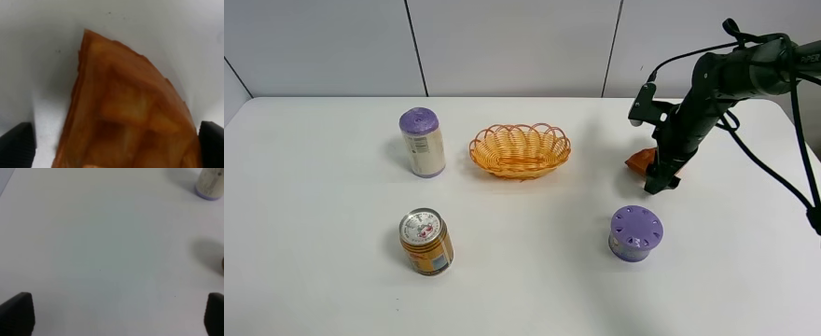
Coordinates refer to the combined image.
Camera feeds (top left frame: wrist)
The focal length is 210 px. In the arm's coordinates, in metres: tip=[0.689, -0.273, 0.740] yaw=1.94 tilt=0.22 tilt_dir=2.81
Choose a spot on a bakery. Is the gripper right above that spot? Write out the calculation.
Bakery: at (129, 116)
Spot straight below the gripper: (119, 139)
Offset right in the picture ≈ 0.001 m
Offset up in the picture ≈ 0.022 m
Picture right, in the arm's axes = (cos(yaw), sin(yaw)) = (cos(1.94), sin(1.94)) = (-0.361, 0.933)
Picture up, in the arm's axes = (-sin(yaw), cos(yaw)) = (-0.933, -0.361)
Move = offset right × picture right + offset up × picture up = 0.001 × (-0.361, 0.933) + 0.022 × (-0.933, -0.361) = (-0.021, -0.007) m
New position = tip + move = (0.689, -0.273) + (-0.021, -0.007) = (0.668, -0.280) m
Length of the move = √((-0.021)² + (-0.007)²) = 0.022 m
Lined up (within 0.02 m)? 0.022 ≥ 0.02, so no
